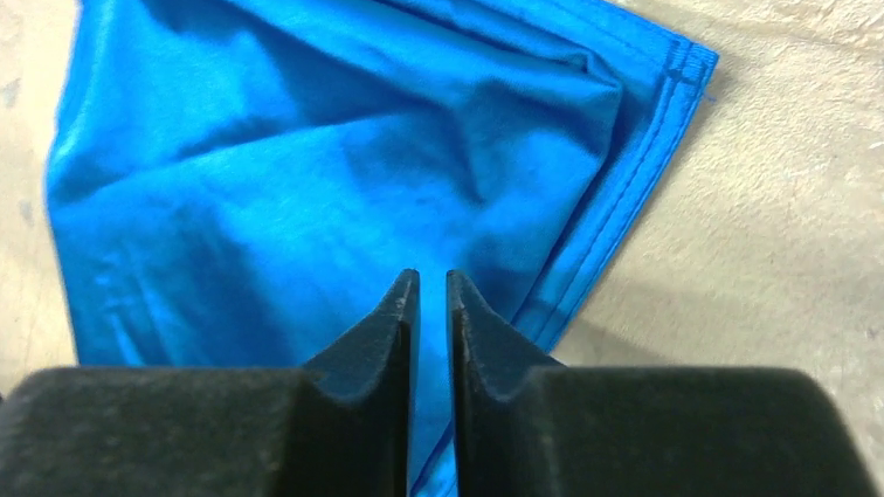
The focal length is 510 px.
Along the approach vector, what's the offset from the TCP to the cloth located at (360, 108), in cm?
5.7
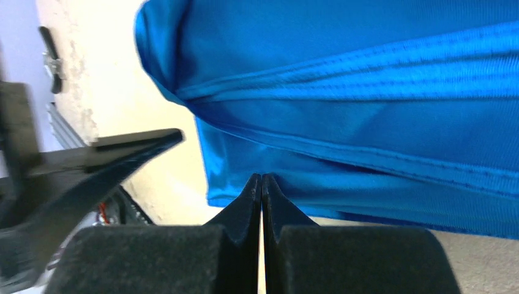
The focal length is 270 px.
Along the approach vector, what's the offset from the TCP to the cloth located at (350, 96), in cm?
1.3
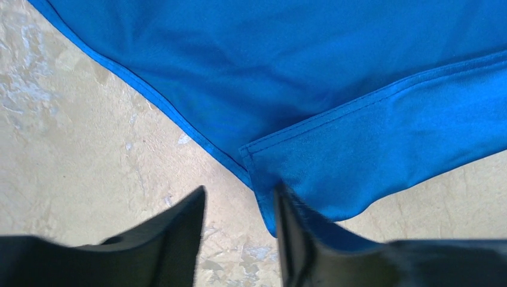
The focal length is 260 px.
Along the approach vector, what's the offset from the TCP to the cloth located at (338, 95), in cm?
4.1
